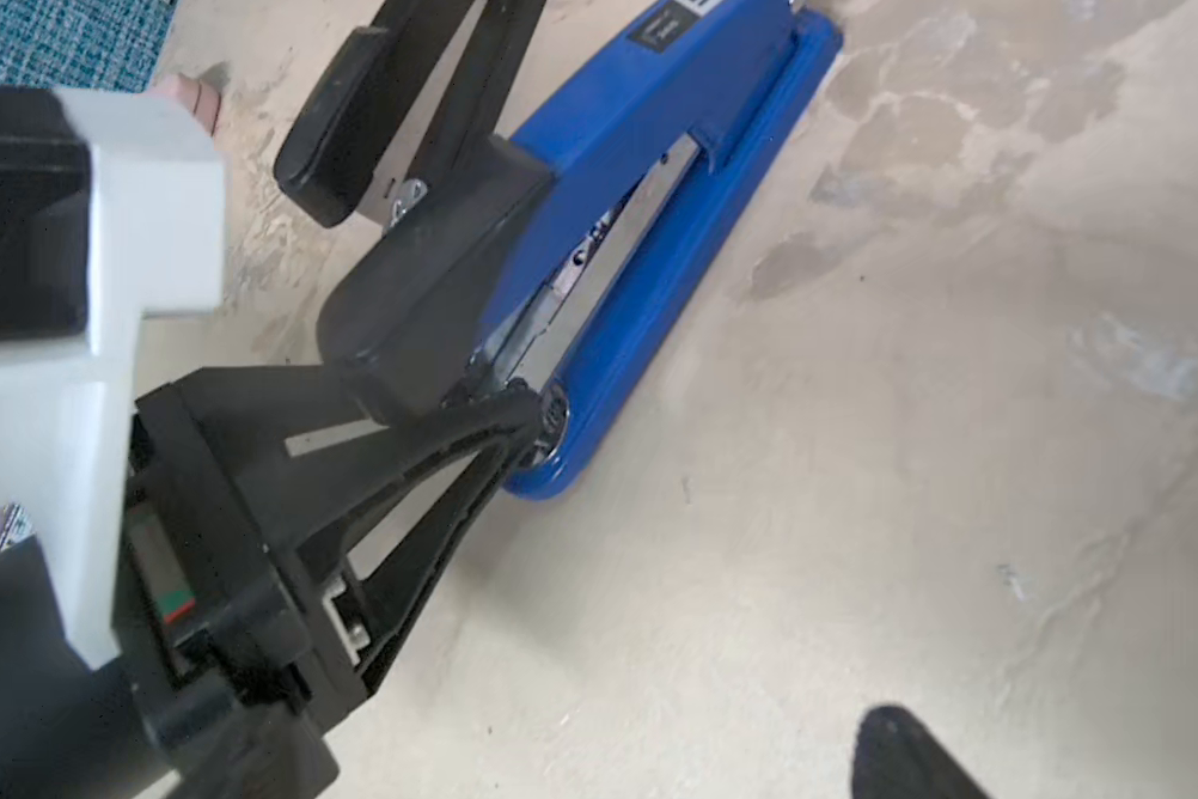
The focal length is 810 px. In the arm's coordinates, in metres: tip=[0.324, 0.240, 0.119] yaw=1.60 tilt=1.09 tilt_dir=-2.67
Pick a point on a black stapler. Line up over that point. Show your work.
Black stapler: pixel (434, 30)
Where the gripper would land: (886, 748)
Gap right in the picture ≈ -0.109 m
Gap up in the picture ≈ 0.217 m
Picture right, in the arm's axes = (cos(yaw), sin(yaw)) = (cos(1.60), sin(1.60)) = (-0.029, 1.000)
Picture up, in the arm's axes = (-sin(yaw), cos(yaw)) = (-1.000, -0.029)
Move = gap right × picture right + gap up × picture up = -0.109 × (-0.029, 1.000) + 0.217 × (-1.000, -0.029) = (-0.214, -0.115) m
Goal = tip + move = (0.324, 0.240) + (-0.214, -0.115) = (0.110, 0.125) m
Distance to move = √((-0.214)² + (-0.115)²) = 0.243 m
Lined up before moving (within 0.02 m)? 0.243 ≥ 0.02, so no
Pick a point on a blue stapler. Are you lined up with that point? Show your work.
Blue stapler: pixel (680, 141)
Where the gripper would land: (886, 748)
Gap right in the picture ≈ -0.018 m
Gap up in the picture ≈ 0.134 m
Picture right, in the arm's axes = (cos(yaw), sin(yaw)) = (cos(1.60), sin(1.60)) = (-0.029, 1.000)
Picture up, in the arm's axes = (-sin(yaw), cos(yaw)) = (-1.000, -0.029)
Move = gap right × picture right + gap up × picture up = -0.018 × (-0.029, 1.000) + 0.134 × (-1.000, -0.029) = (-0.133, -0.022) m
Goal = tip + move = (0.324, 0.240) + (-0.133, -0.022) = (0.191, 0.218) m
Distance to move = √((-0.133)² + (-0.022)²) = 0.135 m
Lined up (within 0.02 m)? 0.135 ≥ 0.02, so no
